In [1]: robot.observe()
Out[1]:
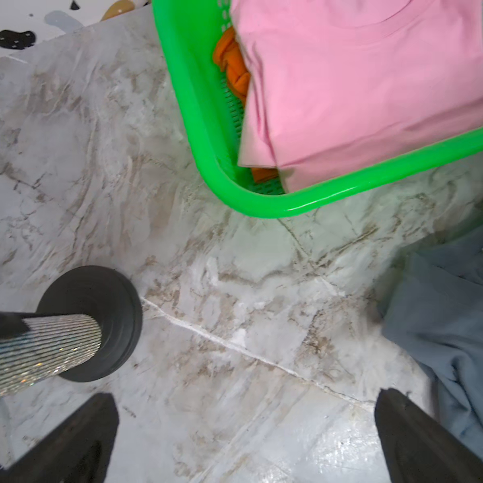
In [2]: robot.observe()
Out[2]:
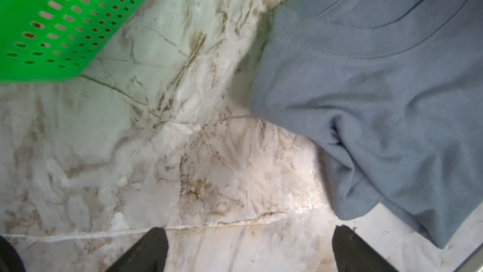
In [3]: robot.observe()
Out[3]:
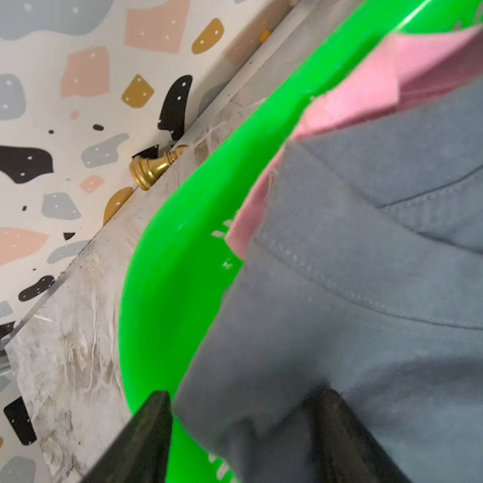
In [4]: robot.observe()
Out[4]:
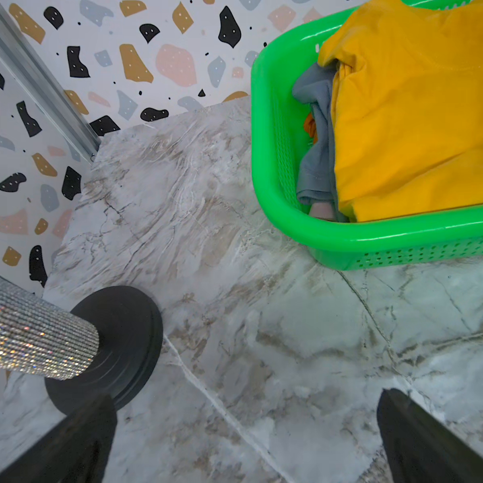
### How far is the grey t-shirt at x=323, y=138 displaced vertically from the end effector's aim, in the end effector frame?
0.06 m up

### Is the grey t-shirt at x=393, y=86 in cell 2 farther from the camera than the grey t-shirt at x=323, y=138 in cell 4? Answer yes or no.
no

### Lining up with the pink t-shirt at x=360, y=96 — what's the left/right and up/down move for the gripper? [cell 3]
0.03 m right, then 0.09 m up

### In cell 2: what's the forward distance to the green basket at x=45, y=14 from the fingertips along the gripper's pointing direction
around 0.06 m

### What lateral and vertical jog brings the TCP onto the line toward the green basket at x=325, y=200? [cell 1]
0.06 m right, then 0.03 m up

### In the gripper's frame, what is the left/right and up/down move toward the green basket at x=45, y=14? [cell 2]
0.11 m left, then 0.09 m up

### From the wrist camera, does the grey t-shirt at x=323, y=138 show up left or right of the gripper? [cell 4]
right

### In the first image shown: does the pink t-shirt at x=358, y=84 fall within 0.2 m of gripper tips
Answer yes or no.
no

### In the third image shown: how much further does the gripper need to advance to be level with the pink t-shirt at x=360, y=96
around 0.03 m

